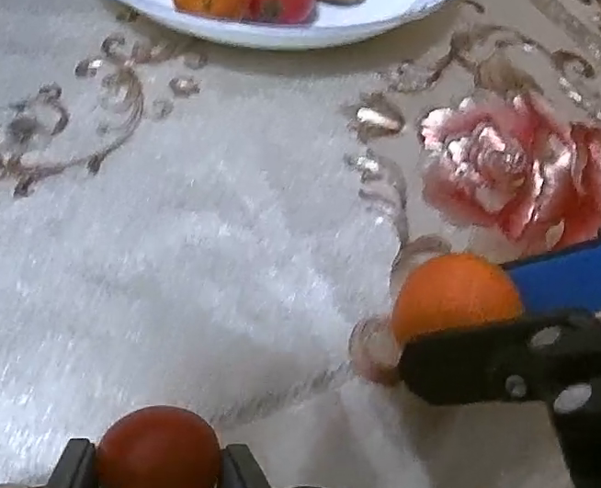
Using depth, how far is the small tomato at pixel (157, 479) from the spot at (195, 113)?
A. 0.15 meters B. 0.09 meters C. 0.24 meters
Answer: A.
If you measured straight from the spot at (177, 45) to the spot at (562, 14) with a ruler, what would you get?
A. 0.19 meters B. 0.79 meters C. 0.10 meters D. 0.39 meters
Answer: A.
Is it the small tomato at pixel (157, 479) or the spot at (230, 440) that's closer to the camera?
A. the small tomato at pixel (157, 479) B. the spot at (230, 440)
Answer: A.
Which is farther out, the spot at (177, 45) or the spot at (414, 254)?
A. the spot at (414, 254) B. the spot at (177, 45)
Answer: B.
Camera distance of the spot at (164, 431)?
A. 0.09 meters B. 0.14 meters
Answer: B.
